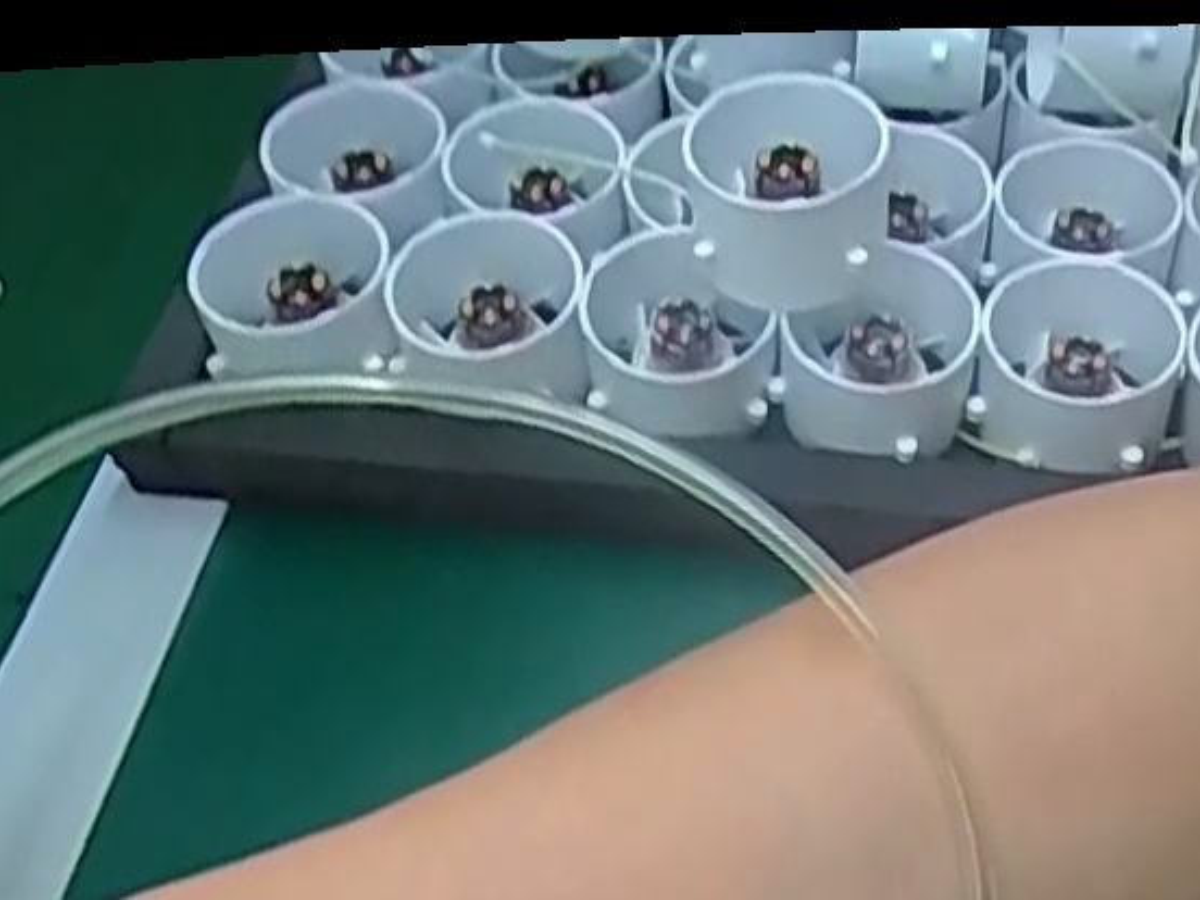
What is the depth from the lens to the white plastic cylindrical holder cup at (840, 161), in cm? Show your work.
Edge pixels: (786, 72), (786, 312)
Real size across the line of sight ≈ 5.9 cm
Size in pixels = 312 − 72 = 240 px
Focal length ≈ 1560 px
Depth = focal length × real size ÷ size in pixels = 1560 × 5.9 ÷ 240 = 38.4 cm
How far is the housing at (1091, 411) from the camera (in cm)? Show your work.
Edge pixels: (977, 366), (1184, 366)
Real size across the line of sight ≈ 5.2 cm
Size in pixels = 1184 − 977 = 207 px
Depth = focal length × real size ÷ size in pixels = 1560 × 5.2 ÷ 207 = 39.2 cm
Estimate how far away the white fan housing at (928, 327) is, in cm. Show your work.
Edge pixels: (888, 240), (887, 457)
Real size across the line of sight ≈ 5.5 cm
Size in pixels = √((888 − 887)² + (457 − 240)²) = 217 px
Depth = focal length × real size ÷ size in pixels = 1560 × 5.5 ÷ 217 = 39.5 cm
